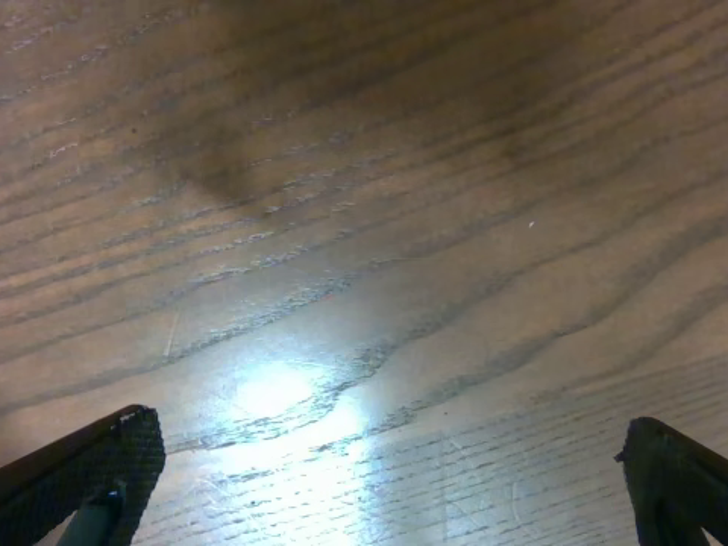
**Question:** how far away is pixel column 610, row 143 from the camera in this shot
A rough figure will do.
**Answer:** 0.14 m

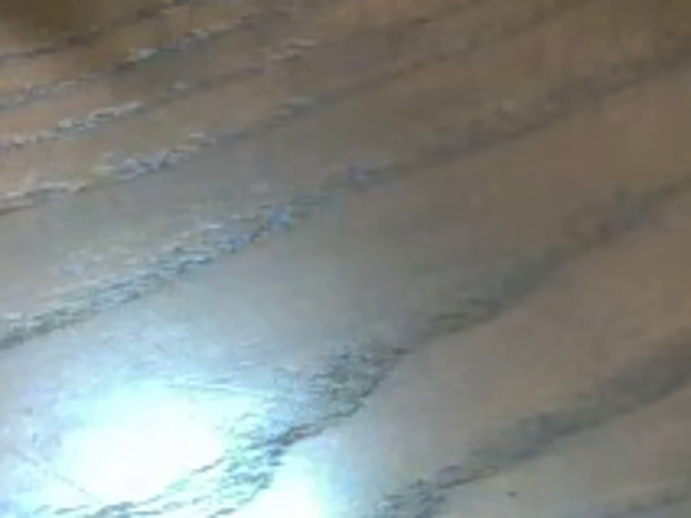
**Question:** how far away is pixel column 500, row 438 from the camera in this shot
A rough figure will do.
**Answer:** 0.16 m

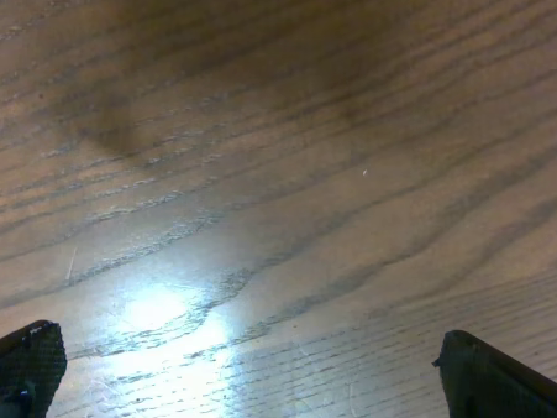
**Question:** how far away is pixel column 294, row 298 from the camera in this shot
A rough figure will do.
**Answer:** 0.16 m

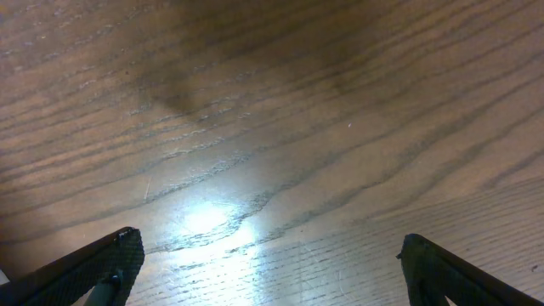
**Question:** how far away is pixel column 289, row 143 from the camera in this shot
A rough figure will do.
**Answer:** 0.15 m

